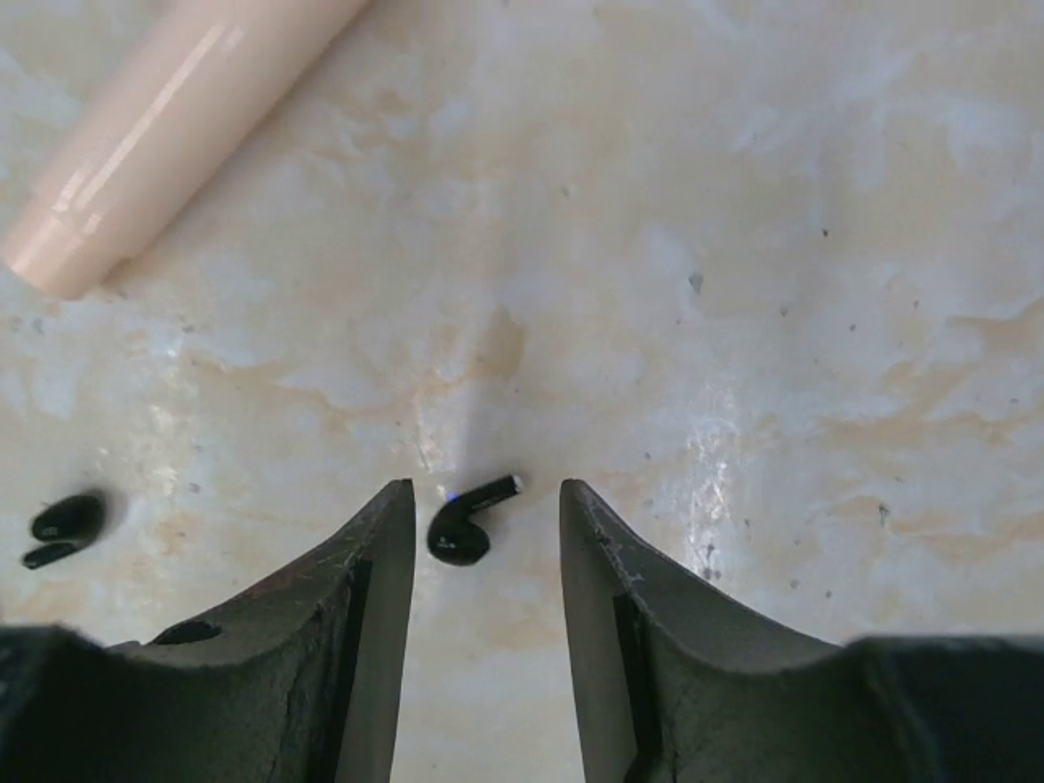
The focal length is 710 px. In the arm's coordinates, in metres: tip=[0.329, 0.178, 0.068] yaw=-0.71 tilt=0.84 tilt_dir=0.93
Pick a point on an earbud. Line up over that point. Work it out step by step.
Earbud: pixel (460, 530)
Where the gripper would land: (503, 460)
Offset right in the image ≈ -0.011 m
Offset up in the image ≈ -0.020 m
Image right, in the arm's axes = (cos(yaw), sin(yaw)) = (cos(-0.71), sin(-0.71)) = (0.758, -0.652)
Image up, in the arm's axes = (-sin(yaw), cos(yaw)) = (0.652, 0.758)
Move = offset right × image right + offset up × image up = -0.011 × (0.758, -0.652) + (-0.020) × (0.652, 0.758) = (-0.021, -0.008) m
Goal = tip + move = (0.329, 0.178) + (-0.021, -0.008) = (0.308, 0.170) m
Length of the move = √((-0.021)² + (-0.008)²) = 0.022 m
Lined up before the move (within 0.02 m)? 0.022 ≥ 0.02, so no
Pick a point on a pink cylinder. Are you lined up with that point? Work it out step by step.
Pink cylinder: pixel (167, 129)
Where the gripper would land: (503, 460)
Offset right in the image ≈ -0.083 m
Offset up in the image ≈ 0.086 m
Image right, in the arm's axes = (cos(yaw), sin(yaw)) = (cos(-0.71), sin(-0.71)) = (0.758, -0.652)
Image up, in the arm's axes = (-sin(yaw), cos(yaw)) = (0.652, 0.758)
Move = offset right × image right + offset up × image up = -0.083 × (0.758, -0.652) + 0.086 × (0.652, 0.758) = (-0.007, 0.119) m
Goal = tip + move = (0.329, 0.178) + (-0.007, 0.119) = (0.322, 0.297) m
Length of the move = √((-0.007)² + 0.119²) = 0.119 m
Lined up (within 0.02 m)? 0.119 ≥ 0.02, so no
